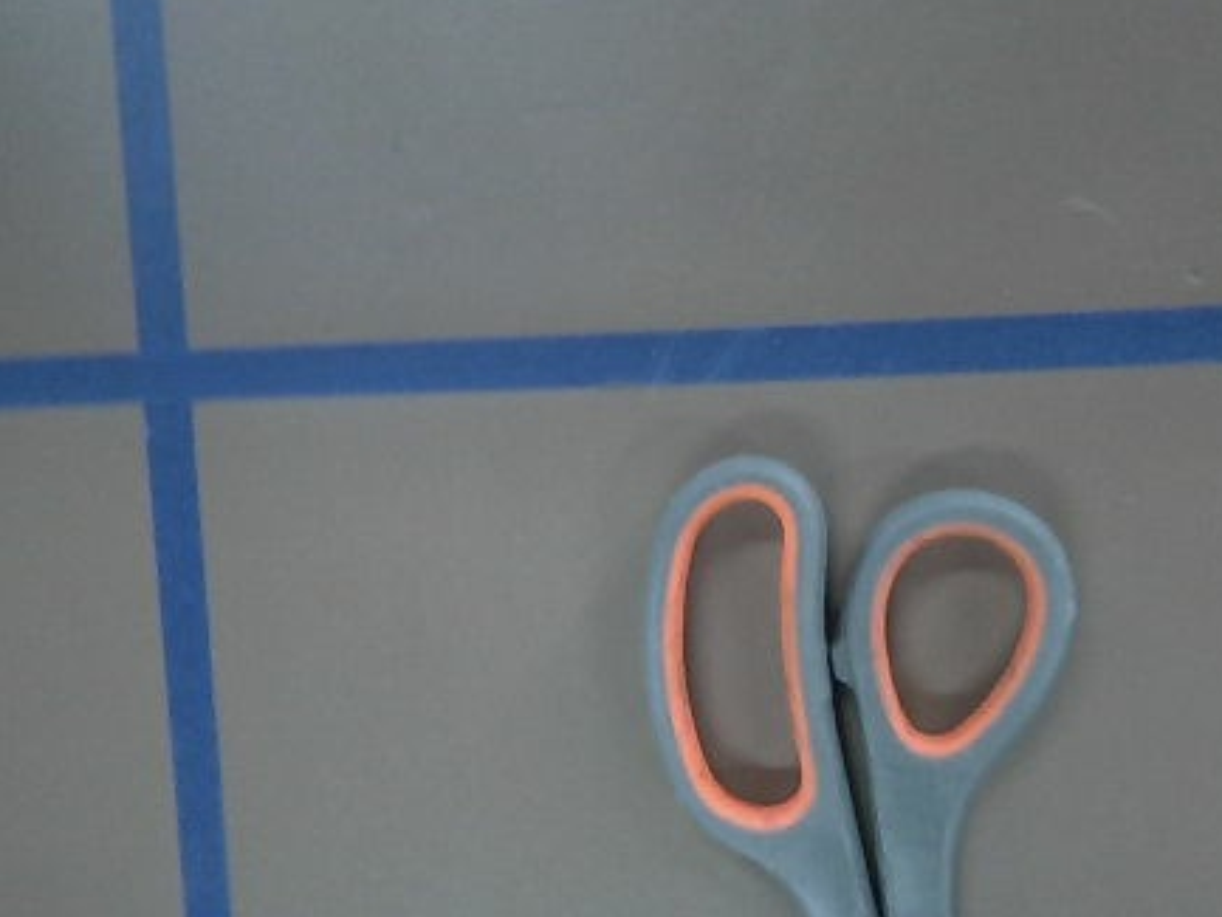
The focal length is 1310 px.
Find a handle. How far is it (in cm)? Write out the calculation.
Location: (802, 839)
Edge pixels: (661, 747), (835, 724)
Apparent size = √((835 − 661)² + (747 − 724)²) = 176 px
True size ≈ 3.4 cm
Depth = focal length × true size / apparent size = 1310 × 3.4 / 176 = 25.3 cm
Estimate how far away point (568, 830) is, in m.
0.26
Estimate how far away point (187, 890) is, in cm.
27.1
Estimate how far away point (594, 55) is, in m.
0.24
